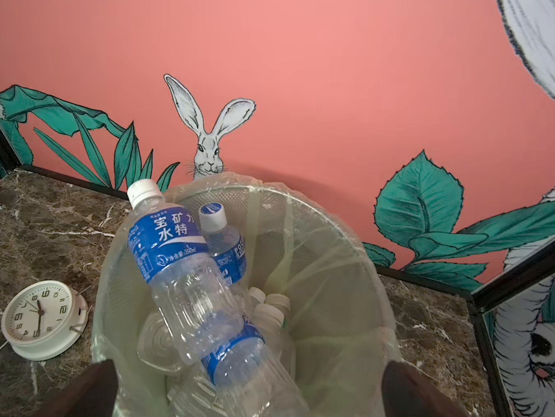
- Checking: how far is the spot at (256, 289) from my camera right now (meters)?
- Around 0.436 m.
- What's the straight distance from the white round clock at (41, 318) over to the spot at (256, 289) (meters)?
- Around 0.350 m.
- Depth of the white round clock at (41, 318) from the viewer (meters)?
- Around 0.398 m.
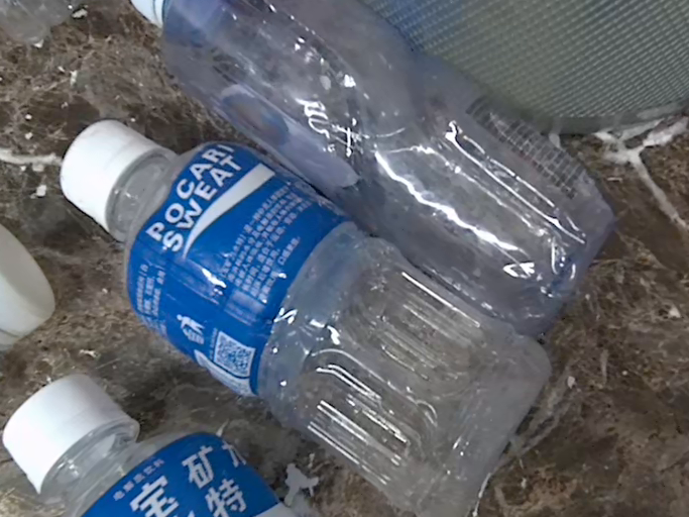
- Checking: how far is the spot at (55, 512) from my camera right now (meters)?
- Around 0.246 m.
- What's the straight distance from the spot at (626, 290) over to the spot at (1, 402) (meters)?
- Around 0.231 m.
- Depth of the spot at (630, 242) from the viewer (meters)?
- Around 0.242 m.
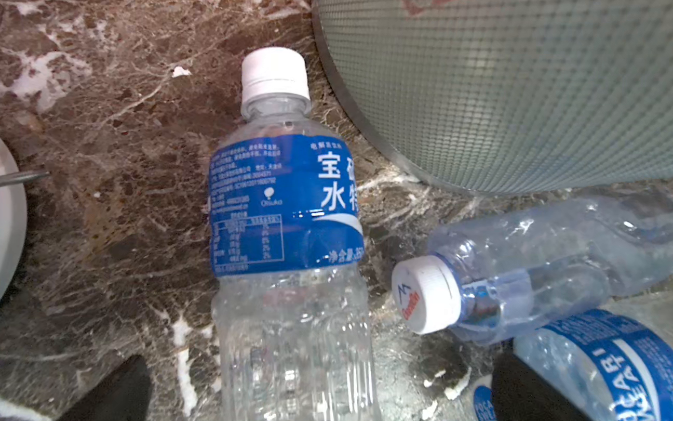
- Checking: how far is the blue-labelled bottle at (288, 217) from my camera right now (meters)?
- Around 0.124 m.
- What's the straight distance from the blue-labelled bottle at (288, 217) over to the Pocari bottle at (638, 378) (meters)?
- Around 0.171 m.
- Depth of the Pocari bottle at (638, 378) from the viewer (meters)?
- Around 0.171 m.
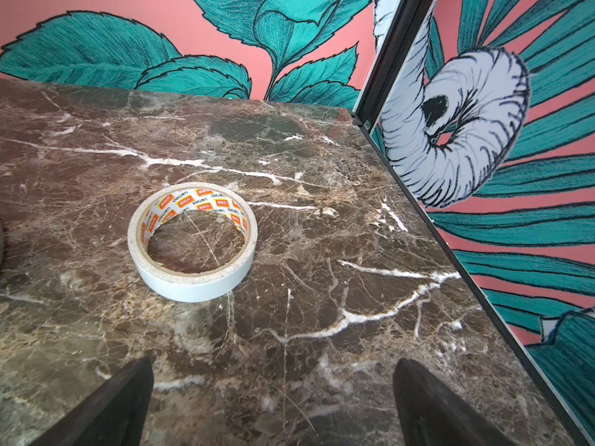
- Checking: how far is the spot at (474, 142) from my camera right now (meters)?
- Around 0.315 m.
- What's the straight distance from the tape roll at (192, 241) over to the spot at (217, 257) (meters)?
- Around 0.026 m.
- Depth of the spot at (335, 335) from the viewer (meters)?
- Around 0.179 m.
